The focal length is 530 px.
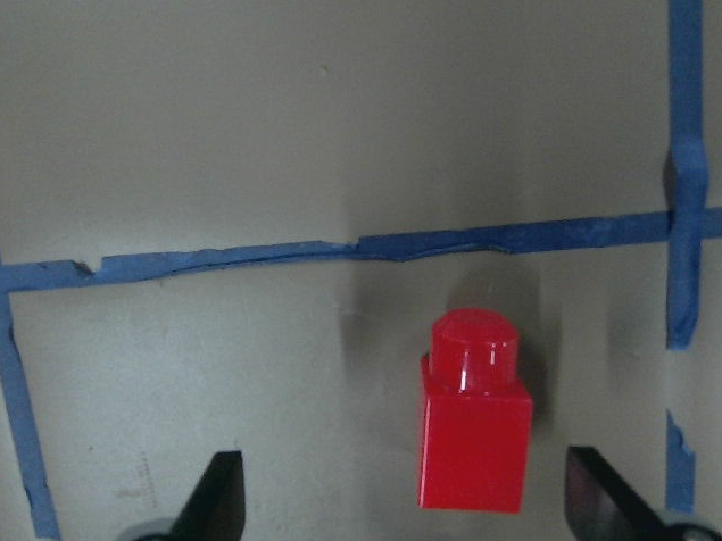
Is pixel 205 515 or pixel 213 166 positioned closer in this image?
pixel 205 515

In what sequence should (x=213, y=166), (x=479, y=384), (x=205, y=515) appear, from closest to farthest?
(x=205, y=515) → (x=479, y=384) → (x=213, y=166)

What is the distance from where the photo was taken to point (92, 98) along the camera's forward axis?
0.170 meters

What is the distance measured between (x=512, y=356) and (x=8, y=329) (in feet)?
0.563

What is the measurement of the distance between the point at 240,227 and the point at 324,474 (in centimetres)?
9.3

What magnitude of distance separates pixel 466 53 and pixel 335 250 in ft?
0.244

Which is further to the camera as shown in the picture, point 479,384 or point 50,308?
point 50,308

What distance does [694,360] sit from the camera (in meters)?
0.176

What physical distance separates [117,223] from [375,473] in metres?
0.125

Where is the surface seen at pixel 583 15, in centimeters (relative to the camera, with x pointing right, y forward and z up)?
(6.8, 15.8, 7.8)

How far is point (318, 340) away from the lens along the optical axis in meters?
0.181

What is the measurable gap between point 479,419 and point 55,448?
15.4cm

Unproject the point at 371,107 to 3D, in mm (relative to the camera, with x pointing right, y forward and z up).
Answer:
(3, 166, 52)

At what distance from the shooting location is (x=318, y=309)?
17.9 cm

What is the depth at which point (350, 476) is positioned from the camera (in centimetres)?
19.0

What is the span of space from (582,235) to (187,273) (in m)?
0.132

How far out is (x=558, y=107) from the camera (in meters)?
0.163

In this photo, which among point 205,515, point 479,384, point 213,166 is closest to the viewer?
point 205,515

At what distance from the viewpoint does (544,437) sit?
0.598 ft

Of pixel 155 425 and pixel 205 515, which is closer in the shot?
pixel 205 515

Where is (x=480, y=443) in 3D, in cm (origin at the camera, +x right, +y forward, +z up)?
(3.5, 15.2, -5.0)

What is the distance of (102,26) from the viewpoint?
16.6cm

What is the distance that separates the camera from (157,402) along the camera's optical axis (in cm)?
18.8
